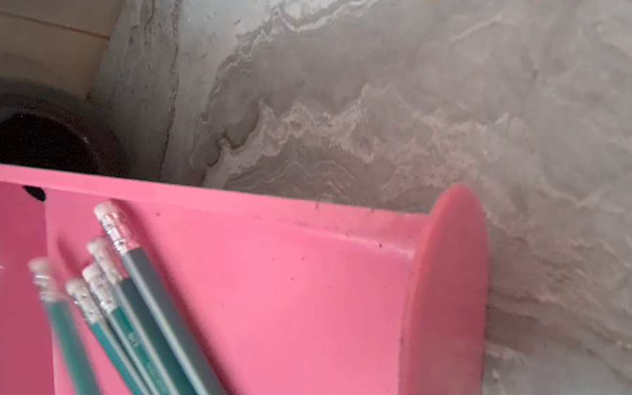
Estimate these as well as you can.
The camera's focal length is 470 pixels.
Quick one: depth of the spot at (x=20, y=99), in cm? The spot at (x=20, y=99) sits about 19.8 centimetres away.
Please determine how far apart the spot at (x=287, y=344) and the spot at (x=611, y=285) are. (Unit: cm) The distance is about 9.4 centimetres.
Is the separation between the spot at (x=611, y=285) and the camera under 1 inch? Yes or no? no
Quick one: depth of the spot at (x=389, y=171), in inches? I'd say 5.5 inches.
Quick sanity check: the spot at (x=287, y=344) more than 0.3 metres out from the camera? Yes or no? no
